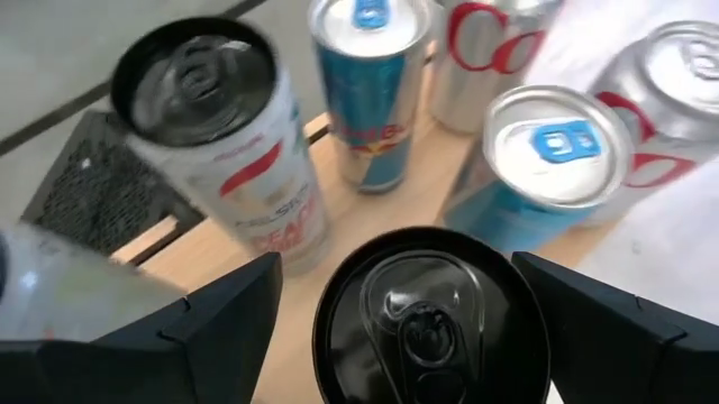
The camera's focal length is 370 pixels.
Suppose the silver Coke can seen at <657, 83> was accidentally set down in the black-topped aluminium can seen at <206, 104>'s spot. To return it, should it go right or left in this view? Right.
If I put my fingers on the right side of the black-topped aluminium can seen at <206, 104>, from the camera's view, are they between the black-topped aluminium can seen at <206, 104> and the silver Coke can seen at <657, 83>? Yes.
